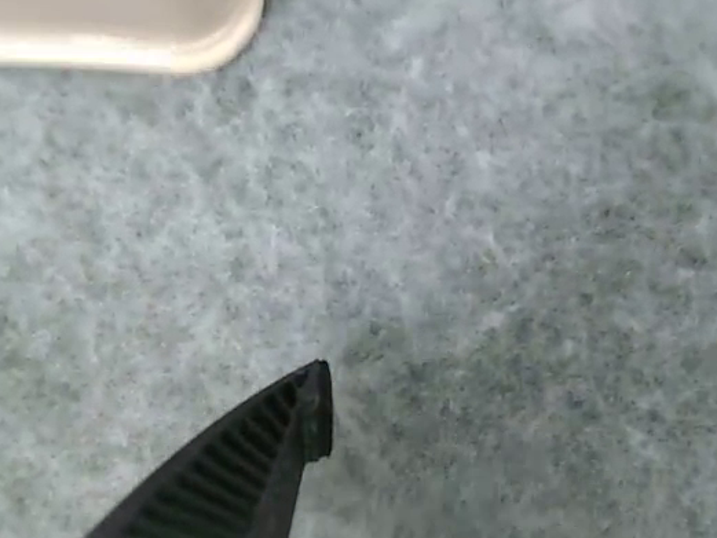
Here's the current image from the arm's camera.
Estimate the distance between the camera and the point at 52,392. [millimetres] The point at 52,392 sits about 144 millimeters away.
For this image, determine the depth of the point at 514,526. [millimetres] About 141 millimeters from the camera.
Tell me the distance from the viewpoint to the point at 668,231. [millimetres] 149 millimeters.
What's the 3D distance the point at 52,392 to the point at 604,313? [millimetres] My estimate is 129 millimeters.
